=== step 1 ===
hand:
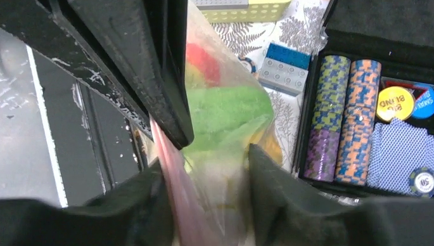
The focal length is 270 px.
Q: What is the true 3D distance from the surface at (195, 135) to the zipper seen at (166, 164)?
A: approx. 2.9 centimeters
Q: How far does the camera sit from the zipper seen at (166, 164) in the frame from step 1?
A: approx. 10.8 centimeters
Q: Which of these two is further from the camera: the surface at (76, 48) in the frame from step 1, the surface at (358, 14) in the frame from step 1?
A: the surface at (358, 14) in the frame from step 1
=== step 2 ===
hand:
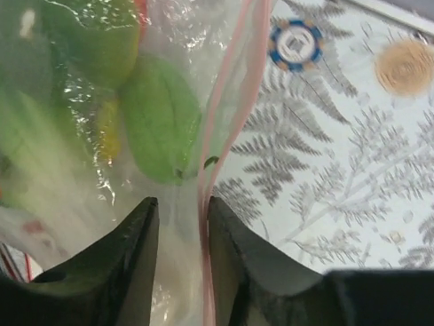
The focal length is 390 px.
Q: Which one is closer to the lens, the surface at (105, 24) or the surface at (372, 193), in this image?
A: the surface at (105, 24)
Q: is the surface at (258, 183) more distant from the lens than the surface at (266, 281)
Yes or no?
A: yes
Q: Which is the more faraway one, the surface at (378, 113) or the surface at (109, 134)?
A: the surface at (378, 113)
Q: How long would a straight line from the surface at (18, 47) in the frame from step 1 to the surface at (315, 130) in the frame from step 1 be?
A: approx. 48.7 centimeters
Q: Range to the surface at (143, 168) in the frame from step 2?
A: approx. 17.0 centimeters
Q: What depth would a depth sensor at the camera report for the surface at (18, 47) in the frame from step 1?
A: approx. 44.2 centimeters
